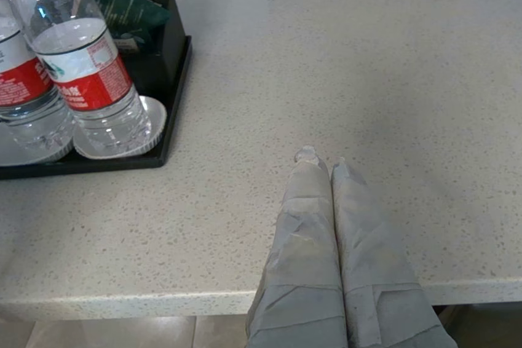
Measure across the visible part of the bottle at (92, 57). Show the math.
Real span ≈ 5.8 cm
Endpoints: (52, 77), (115, 47)
Span in the image = √((115 − 52)² + (77 − 47)²) = 70 px
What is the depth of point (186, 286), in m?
0.28
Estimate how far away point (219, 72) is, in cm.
45.0
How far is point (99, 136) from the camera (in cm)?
36.8
